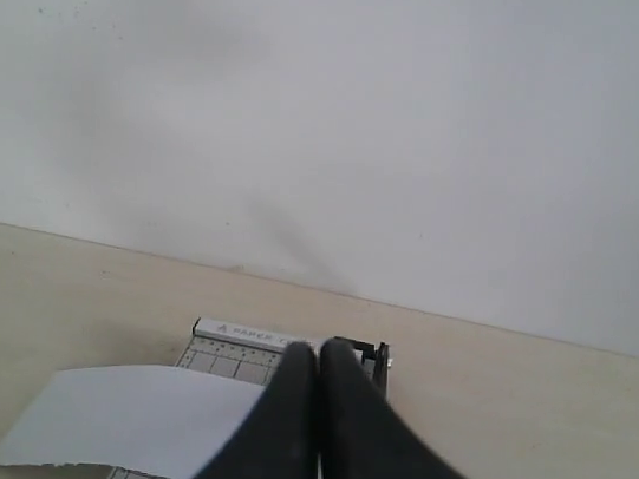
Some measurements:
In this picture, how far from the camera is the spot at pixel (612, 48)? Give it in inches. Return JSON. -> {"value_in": 19.0}
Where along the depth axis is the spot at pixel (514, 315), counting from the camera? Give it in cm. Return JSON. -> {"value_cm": 65.7}
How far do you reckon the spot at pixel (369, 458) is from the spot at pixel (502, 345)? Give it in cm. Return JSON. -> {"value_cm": 60.6}
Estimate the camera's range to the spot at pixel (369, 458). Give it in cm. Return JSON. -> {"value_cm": 7.6}
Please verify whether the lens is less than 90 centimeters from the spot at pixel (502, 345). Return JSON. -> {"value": true}
